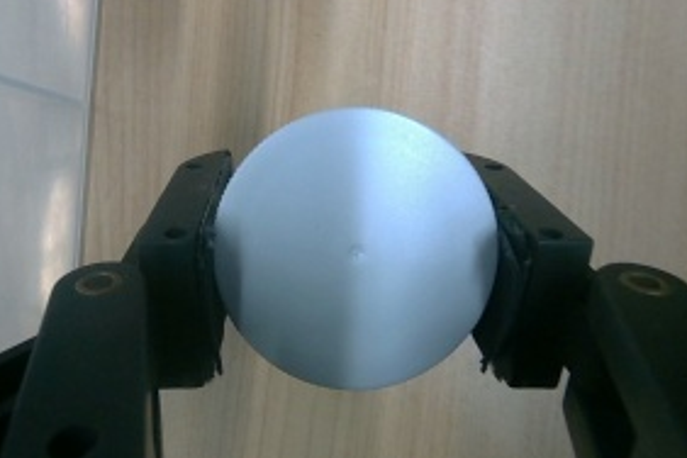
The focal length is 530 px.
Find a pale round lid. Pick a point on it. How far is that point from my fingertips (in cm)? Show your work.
Where the fingertips would meet: pixel (346, 211), depth ≈ 11.2 cm
Pale round lid: pixel (354, 242), depth ≈ 8.4 cm
Ahead = object depth - fingertip depth = 8.4 - 11.2 = -2.8 cm
Right of the fingertips ≈ -0.1 cm
Down from the fingertips ≈ 0.4 cm
Straight-line distance = √(ahead² + right² + down²) = √((-2.8)² + (-0.1)² + 0.4²) = 2.8 cm
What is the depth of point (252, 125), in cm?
15.7
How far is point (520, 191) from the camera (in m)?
0.09
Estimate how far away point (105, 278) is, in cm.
7.6
